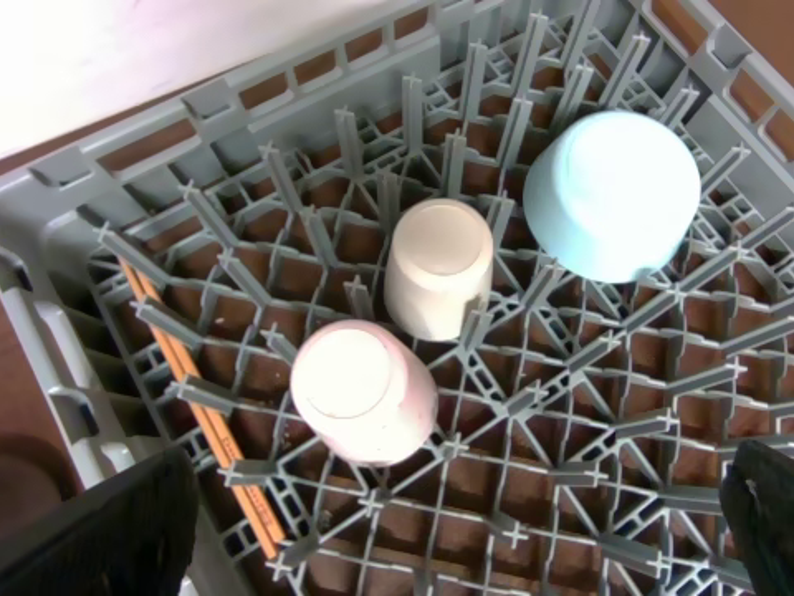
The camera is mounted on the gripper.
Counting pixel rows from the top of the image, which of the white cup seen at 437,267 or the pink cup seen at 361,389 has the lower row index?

the white cup

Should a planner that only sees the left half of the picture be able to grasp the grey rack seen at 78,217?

yes

